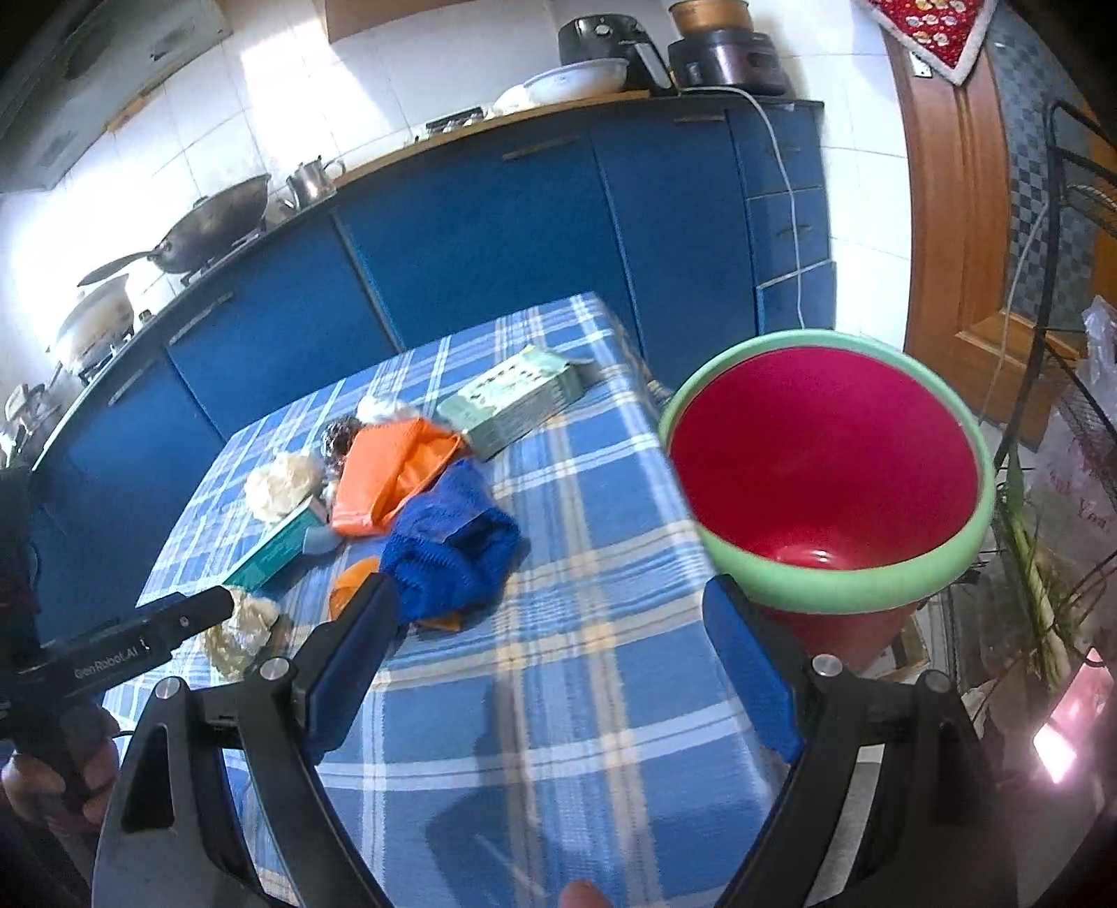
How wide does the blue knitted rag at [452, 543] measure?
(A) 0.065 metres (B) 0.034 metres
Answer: A
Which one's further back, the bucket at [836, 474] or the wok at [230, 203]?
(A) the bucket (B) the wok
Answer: B
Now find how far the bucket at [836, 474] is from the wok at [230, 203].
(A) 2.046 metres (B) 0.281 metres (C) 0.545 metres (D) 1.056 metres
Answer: D
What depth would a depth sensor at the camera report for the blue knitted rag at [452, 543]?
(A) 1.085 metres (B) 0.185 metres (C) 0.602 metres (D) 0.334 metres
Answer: B
